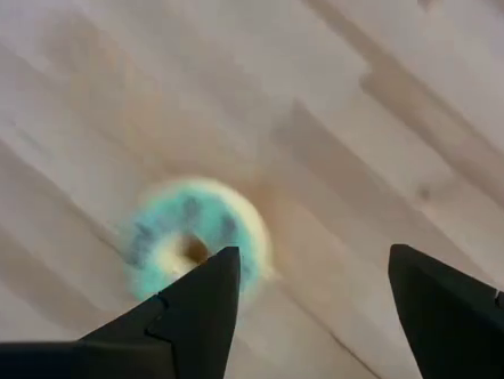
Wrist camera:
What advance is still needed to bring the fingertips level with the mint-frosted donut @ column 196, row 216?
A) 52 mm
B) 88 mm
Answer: B
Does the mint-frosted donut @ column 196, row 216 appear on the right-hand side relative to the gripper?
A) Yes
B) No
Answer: B
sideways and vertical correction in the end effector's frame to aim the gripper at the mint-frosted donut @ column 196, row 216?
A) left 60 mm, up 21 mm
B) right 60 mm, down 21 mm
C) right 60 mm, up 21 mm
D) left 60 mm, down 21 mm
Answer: D
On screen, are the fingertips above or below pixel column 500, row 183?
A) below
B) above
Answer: A
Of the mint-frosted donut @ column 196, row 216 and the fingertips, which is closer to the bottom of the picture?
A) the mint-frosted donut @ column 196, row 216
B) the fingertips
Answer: B
